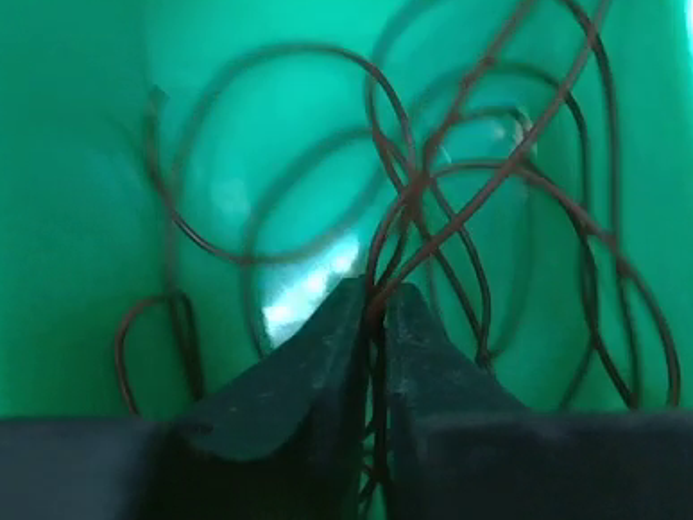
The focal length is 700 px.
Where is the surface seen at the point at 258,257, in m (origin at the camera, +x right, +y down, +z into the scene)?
(-0.020, -0.001, 0.168)

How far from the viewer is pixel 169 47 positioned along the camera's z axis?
168 mm

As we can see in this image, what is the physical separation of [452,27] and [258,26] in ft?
0.149

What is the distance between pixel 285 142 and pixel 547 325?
2.91 inches

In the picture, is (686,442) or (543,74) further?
(543,74)

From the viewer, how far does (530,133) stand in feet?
0.482

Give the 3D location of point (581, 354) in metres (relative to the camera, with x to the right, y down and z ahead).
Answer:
(0.054, 0.022, 0.159)

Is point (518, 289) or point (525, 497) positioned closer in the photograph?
point (525, 497)

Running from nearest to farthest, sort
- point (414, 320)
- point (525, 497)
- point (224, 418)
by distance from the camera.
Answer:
point (525, 497) → point (224, 418) → point (414, 320)

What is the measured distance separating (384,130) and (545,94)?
1.49 inches

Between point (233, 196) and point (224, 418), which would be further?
point (233, 196)

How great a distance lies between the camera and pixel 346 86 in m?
0.161

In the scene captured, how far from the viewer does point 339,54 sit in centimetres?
16.1

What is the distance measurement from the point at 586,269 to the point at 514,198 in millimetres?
23

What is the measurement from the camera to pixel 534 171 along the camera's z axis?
15.6 cm

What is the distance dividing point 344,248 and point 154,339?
4.7cm

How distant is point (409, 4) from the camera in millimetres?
158

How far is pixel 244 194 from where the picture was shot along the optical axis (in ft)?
0.546

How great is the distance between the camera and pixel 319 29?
0.530 ft

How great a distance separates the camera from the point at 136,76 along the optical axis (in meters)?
0.165

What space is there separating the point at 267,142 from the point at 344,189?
21 mm

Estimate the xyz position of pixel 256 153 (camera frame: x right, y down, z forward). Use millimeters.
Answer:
(-21, -25, 165)

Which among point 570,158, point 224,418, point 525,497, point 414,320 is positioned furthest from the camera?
point 570,158
